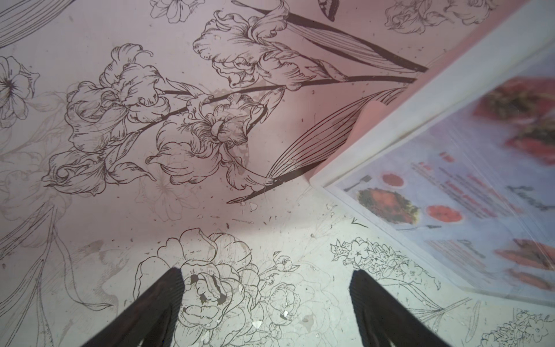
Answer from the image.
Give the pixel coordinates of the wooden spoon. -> This image doesn't seem to have a wooden spoon in it.
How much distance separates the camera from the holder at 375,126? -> Approx. 99 millimeters.
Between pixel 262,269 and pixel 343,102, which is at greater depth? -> Pixel 343,102.
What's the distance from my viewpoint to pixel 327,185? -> Approx. 167 millimeters.
